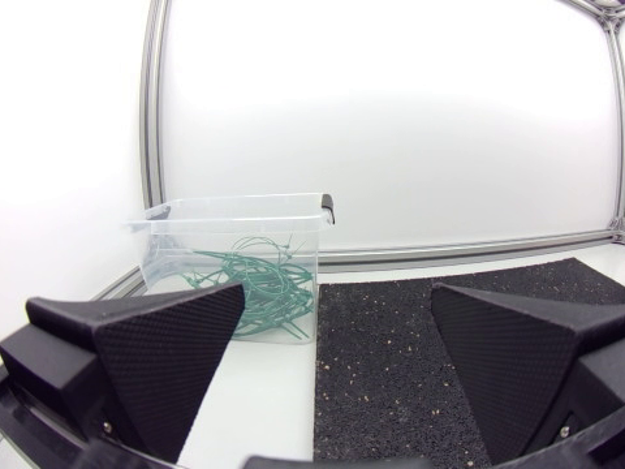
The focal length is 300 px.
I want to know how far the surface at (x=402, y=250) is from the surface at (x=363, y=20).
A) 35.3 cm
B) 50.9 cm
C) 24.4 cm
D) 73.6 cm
B) 50.9 cm
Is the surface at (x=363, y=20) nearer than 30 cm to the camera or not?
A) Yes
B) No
B) No
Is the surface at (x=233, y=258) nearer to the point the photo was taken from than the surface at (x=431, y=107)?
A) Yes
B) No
A) Yes
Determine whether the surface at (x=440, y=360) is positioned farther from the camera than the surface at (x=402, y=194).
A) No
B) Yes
A) No
